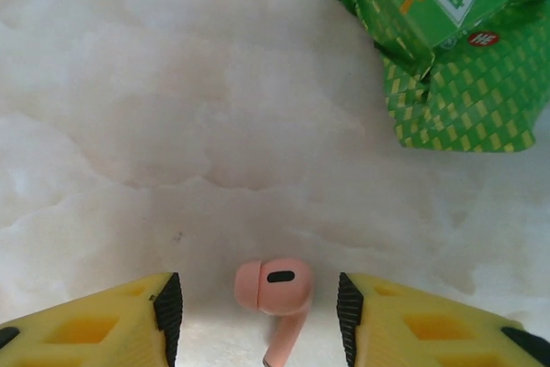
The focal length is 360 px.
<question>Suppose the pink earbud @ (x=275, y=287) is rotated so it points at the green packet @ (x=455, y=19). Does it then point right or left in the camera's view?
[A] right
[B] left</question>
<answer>A</answer>
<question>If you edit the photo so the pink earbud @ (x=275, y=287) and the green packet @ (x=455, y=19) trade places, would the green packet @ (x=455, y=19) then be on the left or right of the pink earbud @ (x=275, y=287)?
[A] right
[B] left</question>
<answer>B</answer>
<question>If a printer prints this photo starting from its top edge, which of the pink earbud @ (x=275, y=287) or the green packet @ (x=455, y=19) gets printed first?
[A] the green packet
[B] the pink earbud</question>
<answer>A</answer>
